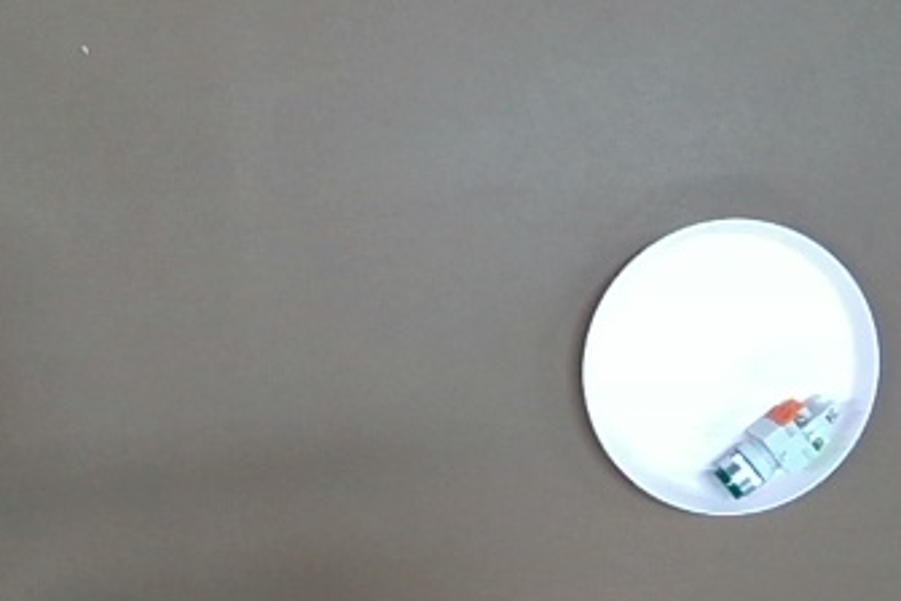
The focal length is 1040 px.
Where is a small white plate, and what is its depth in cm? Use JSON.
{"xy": [733, 317], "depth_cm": 65.1}
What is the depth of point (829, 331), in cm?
65.1
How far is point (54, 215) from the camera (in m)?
0.650
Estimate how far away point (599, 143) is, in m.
0.645
